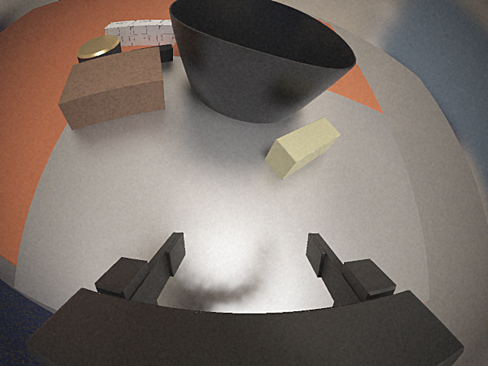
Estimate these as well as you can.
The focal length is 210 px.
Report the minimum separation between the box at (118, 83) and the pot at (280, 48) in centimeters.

2.6

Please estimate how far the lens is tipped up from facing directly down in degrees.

30

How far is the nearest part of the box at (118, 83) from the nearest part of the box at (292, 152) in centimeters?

14.6

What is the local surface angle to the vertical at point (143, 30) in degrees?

0

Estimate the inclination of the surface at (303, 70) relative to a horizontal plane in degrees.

79

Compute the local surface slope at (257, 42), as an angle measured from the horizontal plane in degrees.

73

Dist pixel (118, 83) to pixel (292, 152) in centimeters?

21.3

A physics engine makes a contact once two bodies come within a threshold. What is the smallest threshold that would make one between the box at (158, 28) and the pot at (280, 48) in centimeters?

6.7

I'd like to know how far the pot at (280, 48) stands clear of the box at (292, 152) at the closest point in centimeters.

2.5

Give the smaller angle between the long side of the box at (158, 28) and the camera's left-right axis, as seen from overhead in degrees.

3

